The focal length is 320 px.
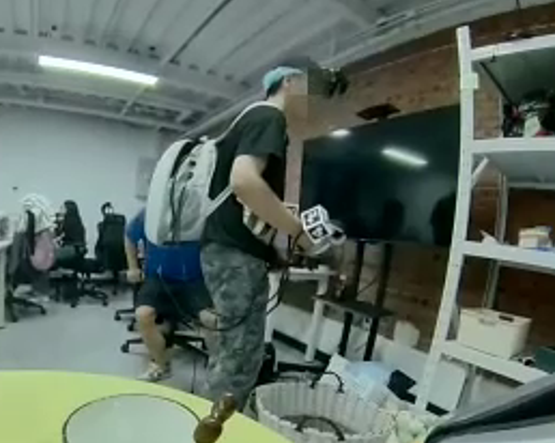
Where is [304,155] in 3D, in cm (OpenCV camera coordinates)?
(21.4, -51.6, 266.2)

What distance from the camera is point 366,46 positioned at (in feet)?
8.83

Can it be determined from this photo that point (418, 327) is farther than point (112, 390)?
Yes

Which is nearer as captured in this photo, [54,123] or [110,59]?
[110,59]

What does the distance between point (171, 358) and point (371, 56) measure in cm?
300.1

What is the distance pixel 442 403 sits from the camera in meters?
1.80

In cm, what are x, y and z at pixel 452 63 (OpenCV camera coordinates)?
(124.4, -113.9, 225.9)

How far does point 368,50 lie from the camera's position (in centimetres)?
274.1

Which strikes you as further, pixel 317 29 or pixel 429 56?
pixel 317 29

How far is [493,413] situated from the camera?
121mm

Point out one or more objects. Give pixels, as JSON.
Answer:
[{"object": "brown-ended spoon", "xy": [216, 426]}]

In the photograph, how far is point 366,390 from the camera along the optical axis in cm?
128.0

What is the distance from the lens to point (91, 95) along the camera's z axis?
4.35 metres

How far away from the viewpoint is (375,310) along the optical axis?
6.575ft

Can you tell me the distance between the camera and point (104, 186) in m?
4.57

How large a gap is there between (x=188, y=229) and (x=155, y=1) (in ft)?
8.68

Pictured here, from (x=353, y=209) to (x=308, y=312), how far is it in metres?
1.20

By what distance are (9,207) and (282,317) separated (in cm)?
405.4
